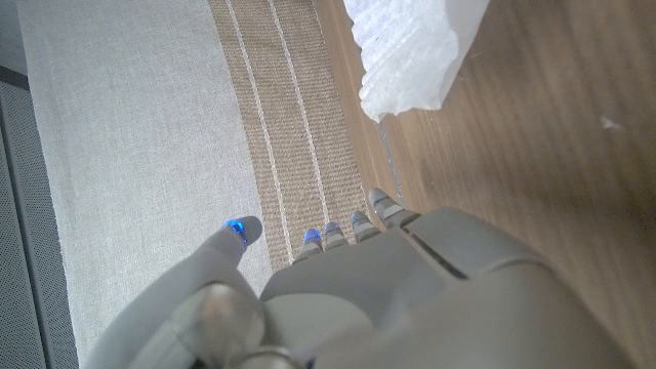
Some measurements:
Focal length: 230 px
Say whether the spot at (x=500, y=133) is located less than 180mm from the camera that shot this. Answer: Yes.
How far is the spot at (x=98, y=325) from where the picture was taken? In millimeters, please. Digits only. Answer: 570
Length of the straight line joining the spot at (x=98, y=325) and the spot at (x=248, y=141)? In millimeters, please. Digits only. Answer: 558
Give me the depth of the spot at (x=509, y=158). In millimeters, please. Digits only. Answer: 114
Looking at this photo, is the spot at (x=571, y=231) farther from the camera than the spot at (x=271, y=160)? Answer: No.
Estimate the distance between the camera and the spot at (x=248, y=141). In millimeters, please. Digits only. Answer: 591
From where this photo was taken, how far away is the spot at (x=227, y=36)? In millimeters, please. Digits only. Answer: 610
